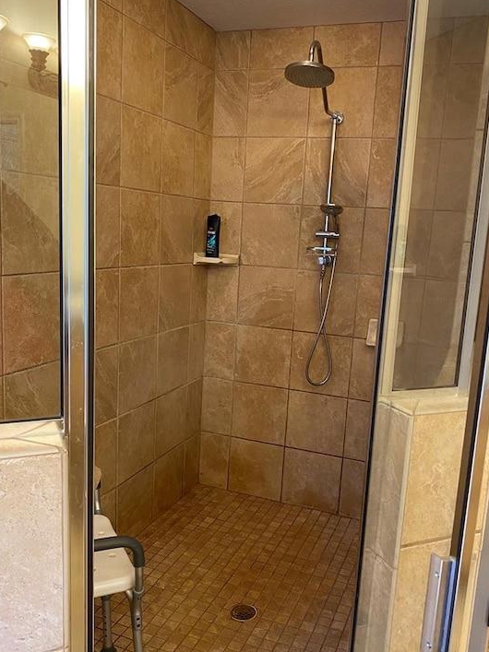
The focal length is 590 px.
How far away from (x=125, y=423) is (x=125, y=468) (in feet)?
0.66

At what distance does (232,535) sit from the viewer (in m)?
2.73

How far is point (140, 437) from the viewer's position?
2.66 metres

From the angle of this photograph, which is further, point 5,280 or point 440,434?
point 5,280

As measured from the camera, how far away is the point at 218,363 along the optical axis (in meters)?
3.19

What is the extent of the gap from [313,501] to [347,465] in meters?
0.28

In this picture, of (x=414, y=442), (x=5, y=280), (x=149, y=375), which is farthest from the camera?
(x=149, y=375)

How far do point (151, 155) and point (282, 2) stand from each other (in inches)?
33.4

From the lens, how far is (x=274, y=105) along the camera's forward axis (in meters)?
2.92

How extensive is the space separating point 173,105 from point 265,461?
5.98 ft

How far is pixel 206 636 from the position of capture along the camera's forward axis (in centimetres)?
202

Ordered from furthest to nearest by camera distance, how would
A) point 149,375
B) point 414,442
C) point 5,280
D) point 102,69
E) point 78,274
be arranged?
point 149,375 > point 102,69 > point 5,280 > point 414,442 > point 78,274

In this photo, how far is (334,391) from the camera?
2979 mm

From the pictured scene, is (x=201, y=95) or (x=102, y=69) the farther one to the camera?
(x=201, y=95)

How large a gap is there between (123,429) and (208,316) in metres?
0.89

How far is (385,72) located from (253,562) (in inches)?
89.0

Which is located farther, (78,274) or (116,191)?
(116,191)

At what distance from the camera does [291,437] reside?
3.09m

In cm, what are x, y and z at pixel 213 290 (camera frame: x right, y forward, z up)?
(-16, 315, 18)

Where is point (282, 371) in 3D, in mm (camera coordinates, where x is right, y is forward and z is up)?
(200, 3070, -237)

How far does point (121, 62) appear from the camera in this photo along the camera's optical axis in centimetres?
231

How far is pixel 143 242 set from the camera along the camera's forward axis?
254 centimetres

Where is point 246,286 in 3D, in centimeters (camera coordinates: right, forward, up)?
(1, 309, 20)
